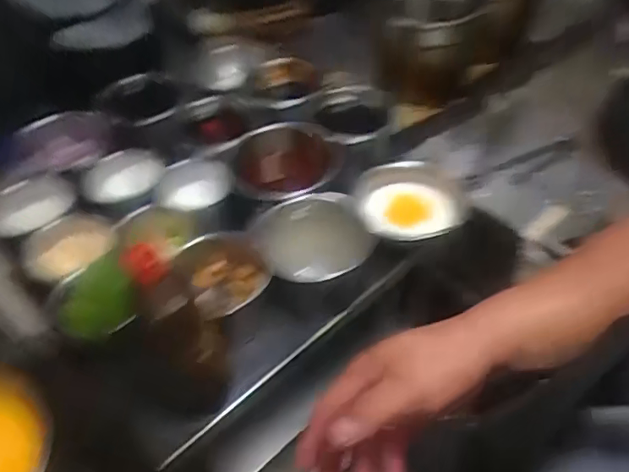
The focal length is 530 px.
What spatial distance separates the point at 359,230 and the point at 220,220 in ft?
0.69

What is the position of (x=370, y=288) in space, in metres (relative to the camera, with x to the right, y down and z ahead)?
(0.084, 0.079, 0.790)

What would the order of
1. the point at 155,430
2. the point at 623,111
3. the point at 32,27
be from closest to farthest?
the point at 155,430 → the point at 623,111 → the point at 32,27

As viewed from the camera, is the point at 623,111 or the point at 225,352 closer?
the point at 225,352

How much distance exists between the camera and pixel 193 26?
131.4cm

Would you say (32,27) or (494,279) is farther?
(32,27)

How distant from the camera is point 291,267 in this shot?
27.51 inches

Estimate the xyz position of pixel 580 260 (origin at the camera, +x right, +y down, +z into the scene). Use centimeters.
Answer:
(20.2, 1.8, 40.0)

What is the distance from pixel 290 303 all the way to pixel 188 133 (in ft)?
1.42

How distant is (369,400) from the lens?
35.3 cm

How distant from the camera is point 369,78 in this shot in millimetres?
1476

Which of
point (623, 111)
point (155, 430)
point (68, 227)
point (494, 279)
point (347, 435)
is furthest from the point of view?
point (623, 111)

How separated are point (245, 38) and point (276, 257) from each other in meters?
0.84

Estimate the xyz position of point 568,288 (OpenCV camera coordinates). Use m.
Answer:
(0.188, 0.039, 0.390)

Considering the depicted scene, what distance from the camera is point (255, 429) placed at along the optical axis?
906mm

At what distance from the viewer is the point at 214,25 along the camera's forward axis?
4.054 feet

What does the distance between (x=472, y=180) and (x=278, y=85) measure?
1.602ft

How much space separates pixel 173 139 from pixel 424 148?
459mm

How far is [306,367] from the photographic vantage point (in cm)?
90.4

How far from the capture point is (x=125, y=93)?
104.0 cm

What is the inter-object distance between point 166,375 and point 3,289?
2.907 ft

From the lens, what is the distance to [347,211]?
0.78 meters

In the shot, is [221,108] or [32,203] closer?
[32,203]
